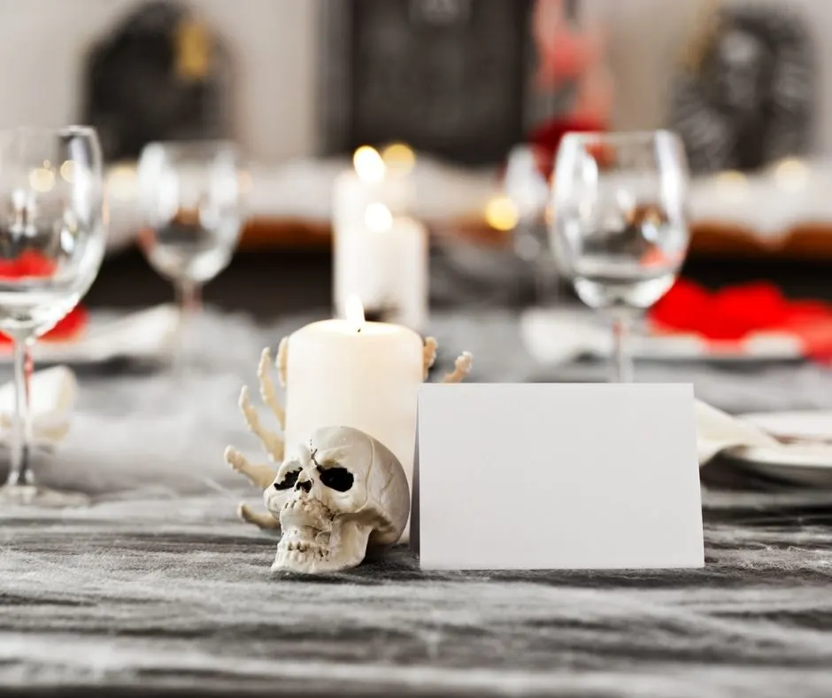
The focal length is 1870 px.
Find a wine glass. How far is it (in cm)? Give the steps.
Location: (620, 223)
Edges: (620, 133), (620, 381)
Span in the image = 381 − 133 = 248 px
Physical span ≈ 14.3 cm
Distance = focal length × physical span / span in the image = 1870 × 14.3 / 248 = 107.8 cm
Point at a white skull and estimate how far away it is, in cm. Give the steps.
Location: (336, 501)
Edges: (281, 569), (382, 445)
Span in the image = √((382 − 281)² + (569 − 445)²) = 160 px
Physical span ≈ 6.8 cm
Distance = focal length × physical span / span in the image = 1870 × 6.8 / 160 = 79.5 cm
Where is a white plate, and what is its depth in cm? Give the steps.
Location: (597, 340)
Edges: (520, 332), (802, 353)
Span in the image = √((802 − 520)² + (353 − 332)²) = 283 px
Physical span ≈ 21.9 cm
Distance = focal length × physical span / span in the image = 1870 × 21.9 / 283 = 144.7 cm
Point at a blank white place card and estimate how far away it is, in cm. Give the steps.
Location: (557, 476)
Edges: (416, 474), (697, 479)
Span in the image = √((697 − 416)² + (479 − 474)²) = 281 px
Physical span ≈ 12.1 cm
Distance = focal length × physical span / span in the image = 1870 × 12.1 / 281 = 80.5 cm
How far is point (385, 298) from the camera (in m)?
1.412
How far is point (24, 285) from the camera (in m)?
0.926
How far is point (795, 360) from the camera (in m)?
1.385
